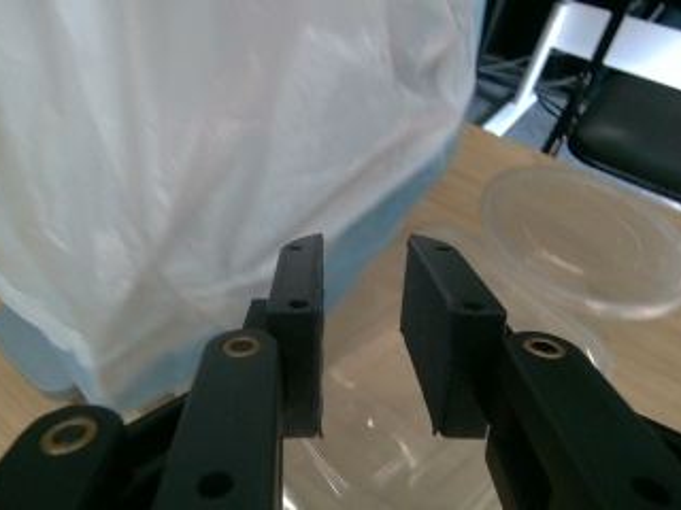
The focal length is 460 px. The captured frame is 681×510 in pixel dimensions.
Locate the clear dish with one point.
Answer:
(369, 455)

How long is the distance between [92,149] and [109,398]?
0.307ft

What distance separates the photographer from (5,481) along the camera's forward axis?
0.154 feet

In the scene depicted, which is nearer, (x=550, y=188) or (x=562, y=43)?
(x=550, y=188)

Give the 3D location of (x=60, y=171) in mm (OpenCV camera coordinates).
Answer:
(-61, -18, 97)

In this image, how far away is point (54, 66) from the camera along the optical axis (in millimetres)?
85

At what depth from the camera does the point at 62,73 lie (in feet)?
0.28

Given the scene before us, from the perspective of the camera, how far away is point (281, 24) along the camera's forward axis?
10.8 centimetres

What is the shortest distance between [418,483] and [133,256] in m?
0.18

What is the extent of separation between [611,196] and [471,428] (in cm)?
39.8

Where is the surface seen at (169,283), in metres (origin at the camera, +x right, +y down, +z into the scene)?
(-0.046, 0.008, 0.122)

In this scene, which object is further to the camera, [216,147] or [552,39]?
[552,39]

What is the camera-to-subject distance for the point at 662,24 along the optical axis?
1513 mm

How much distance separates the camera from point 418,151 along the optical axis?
0.509 ft

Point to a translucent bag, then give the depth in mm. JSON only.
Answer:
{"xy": [164, 160], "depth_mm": 103}

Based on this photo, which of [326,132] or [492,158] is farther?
[492,158]

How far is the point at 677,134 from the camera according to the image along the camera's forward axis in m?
0.85

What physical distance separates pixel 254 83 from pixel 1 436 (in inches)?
8.61

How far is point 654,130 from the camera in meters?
0.85
